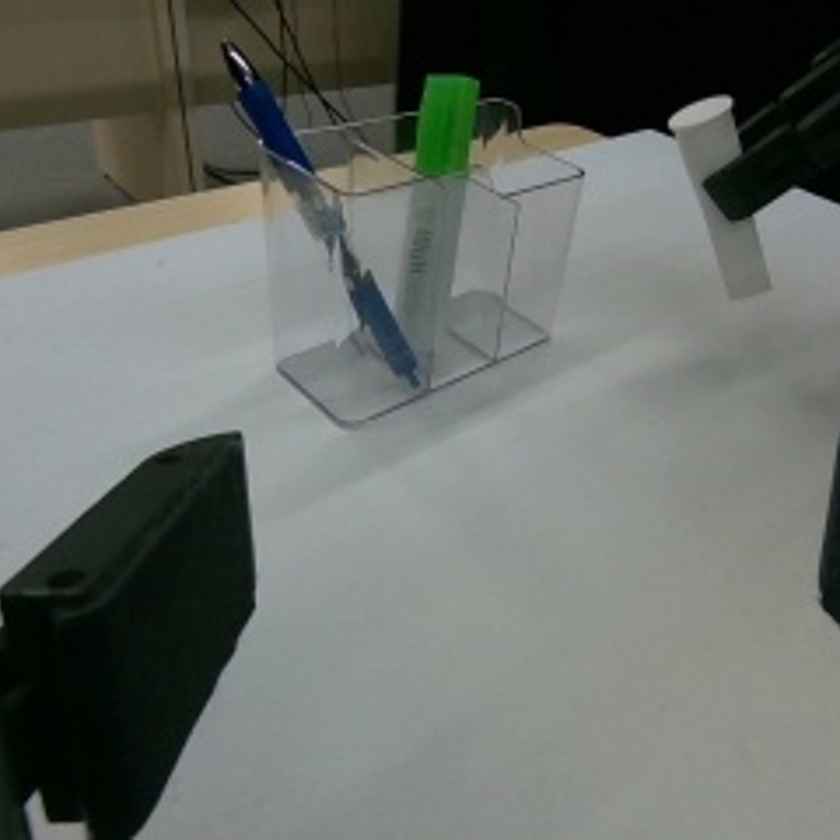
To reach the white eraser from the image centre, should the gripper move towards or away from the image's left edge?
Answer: away from
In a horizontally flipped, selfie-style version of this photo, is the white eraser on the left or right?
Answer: left
